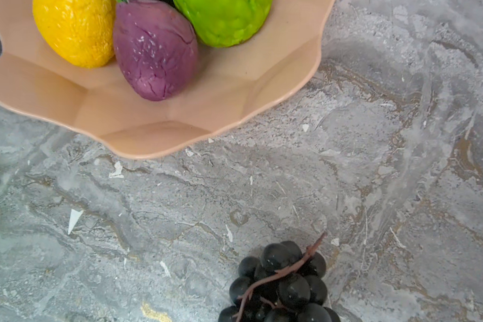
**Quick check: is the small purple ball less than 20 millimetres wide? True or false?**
False.

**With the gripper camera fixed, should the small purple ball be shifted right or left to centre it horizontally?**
right

